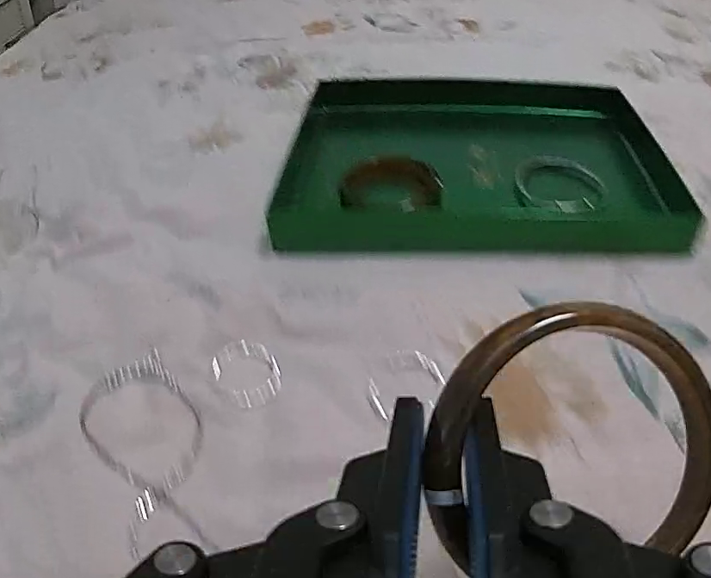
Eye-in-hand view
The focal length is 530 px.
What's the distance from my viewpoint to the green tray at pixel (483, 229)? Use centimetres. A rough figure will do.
33 centimetres
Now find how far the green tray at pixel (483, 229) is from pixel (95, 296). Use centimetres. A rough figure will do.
27 centimetres
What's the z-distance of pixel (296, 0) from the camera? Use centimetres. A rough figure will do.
83 centimetres
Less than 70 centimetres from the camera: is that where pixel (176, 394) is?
Yes
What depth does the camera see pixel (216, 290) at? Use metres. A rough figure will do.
0.34 metres
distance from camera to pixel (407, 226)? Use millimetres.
331 millimetres
